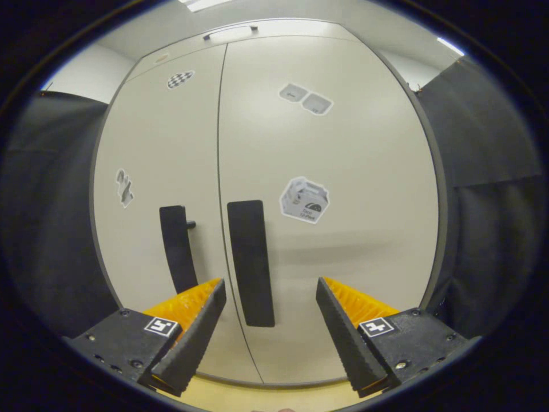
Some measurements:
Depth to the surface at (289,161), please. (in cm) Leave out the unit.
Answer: 18.3
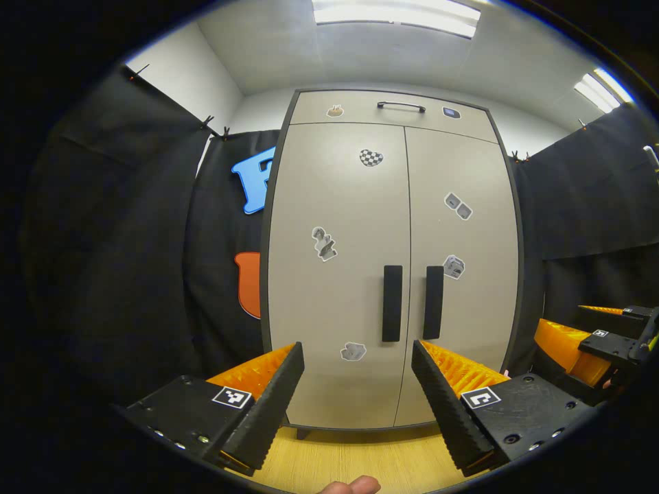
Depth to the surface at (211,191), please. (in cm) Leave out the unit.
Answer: 86.8
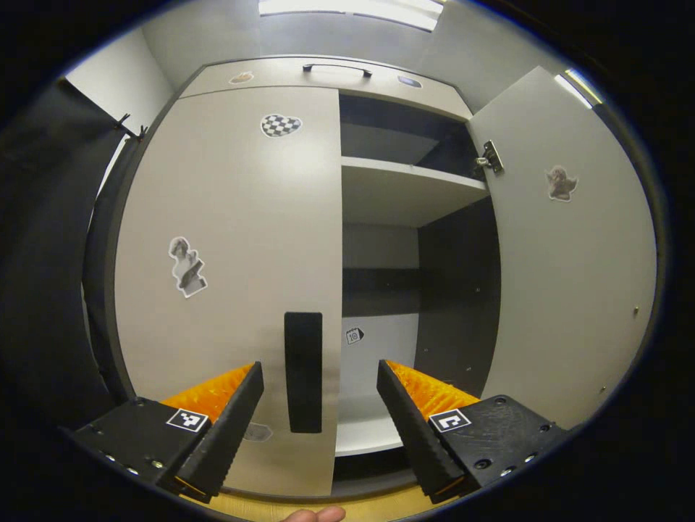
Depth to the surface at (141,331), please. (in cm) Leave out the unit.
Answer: 15.6
